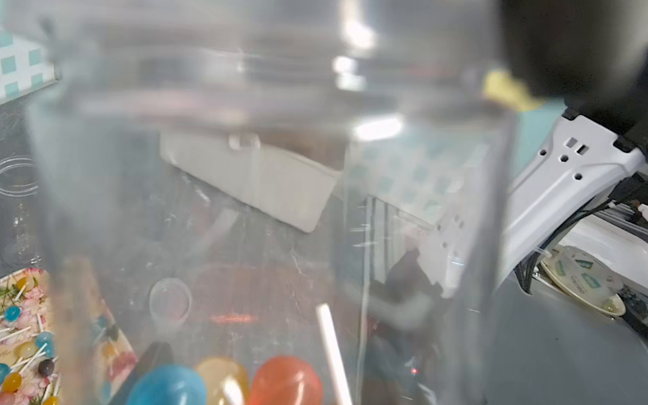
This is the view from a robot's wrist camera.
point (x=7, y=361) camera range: 31 cm
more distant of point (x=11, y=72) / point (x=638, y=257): point (x=638, y=257)
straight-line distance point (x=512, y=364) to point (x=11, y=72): 98 cm
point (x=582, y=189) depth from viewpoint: 36 cm
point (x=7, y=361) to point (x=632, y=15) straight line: 47 cm
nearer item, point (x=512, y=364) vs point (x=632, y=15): point (x=632, y=15)
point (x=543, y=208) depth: 38 cm
